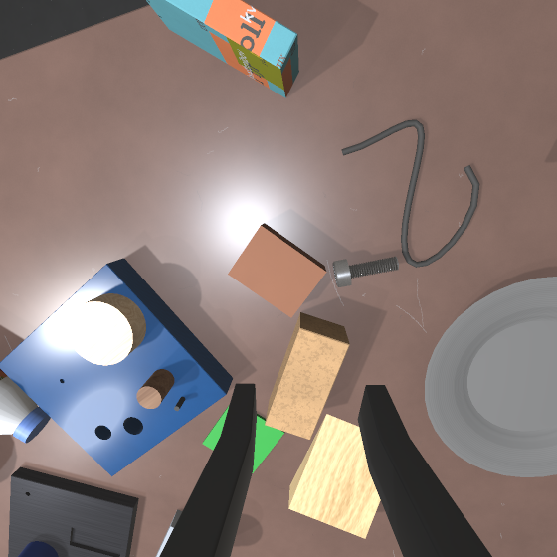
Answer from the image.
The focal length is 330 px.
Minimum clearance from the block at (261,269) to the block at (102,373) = 7.3 cm
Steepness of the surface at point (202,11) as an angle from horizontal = 0°
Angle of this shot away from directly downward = 14°
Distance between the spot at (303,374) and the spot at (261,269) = 9.4 cm
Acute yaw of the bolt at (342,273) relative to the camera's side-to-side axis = 12°
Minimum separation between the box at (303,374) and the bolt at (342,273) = 3.5 cm
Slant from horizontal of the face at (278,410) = 1°
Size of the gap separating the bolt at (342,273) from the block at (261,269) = 0.7 cm
